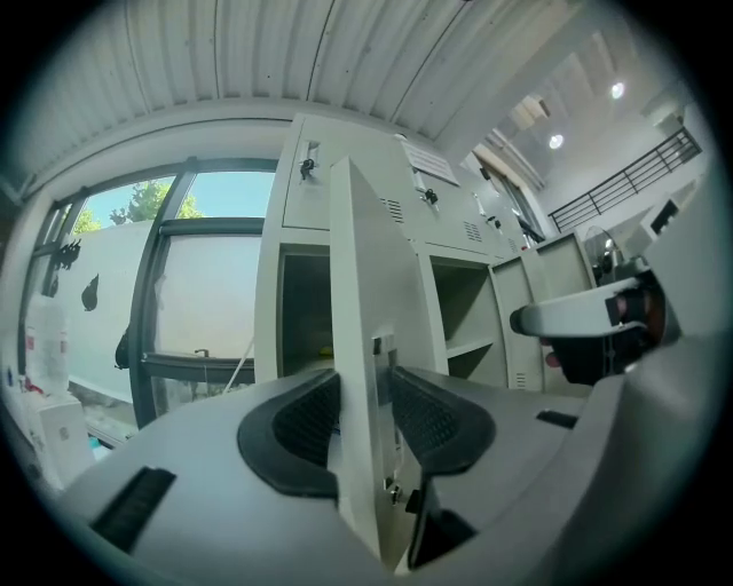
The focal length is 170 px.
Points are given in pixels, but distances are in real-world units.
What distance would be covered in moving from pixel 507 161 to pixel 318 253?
18.810ft

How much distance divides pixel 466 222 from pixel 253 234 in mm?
1111

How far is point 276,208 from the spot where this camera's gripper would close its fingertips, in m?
0.30

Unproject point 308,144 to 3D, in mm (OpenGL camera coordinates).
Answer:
(-137, 348, -335)

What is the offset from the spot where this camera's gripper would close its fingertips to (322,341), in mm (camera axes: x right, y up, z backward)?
(-153, -127, -451)

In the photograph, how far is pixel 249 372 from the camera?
664 millimetres

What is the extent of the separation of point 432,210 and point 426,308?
0.877ft

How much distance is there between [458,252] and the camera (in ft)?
1.31

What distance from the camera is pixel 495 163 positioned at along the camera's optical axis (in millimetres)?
3179

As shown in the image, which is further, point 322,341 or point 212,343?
point 212,343

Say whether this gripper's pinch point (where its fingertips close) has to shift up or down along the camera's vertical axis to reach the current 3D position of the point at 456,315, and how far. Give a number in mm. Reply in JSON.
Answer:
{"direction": "down", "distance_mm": 44}

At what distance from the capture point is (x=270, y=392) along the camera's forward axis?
0.06 meters

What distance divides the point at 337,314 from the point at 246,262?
3.400 ft

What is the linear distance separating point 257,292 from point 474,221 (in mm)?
609

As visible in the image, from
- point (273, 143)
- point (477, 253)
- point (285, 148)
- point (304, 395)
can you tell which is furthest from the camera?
point (273, 143)

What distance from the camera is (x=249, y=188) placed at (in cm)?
103.1

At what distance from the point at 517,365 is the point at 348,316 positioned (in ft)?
1.73

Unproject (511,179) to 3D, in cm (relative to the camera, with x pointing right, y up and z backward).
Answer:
(420.1, 315.3, -358.5)

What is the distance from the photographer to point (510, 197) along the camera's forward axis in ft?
10.71

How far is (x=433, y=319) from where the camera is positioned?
0.31 metres

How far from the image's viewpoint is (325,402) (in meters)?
0.08

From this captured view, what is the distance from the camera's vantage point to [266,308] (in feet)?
0.73

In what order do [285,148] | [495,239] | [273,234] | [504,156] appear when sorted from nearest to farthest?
[273,234] → [285,148] → [495,239] → [504,156]

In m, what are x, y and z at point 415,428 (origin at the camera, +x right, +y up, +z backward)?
(0.025, -0.070, -0.070)

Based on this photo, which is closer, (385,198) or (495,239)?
(385,198)

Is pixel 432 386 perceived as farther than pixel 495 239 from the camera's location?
No

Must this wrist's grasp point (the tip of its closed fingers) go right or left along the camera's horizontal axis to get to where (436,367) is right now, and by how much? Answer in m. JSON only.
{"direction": "right", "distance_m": 0.121}
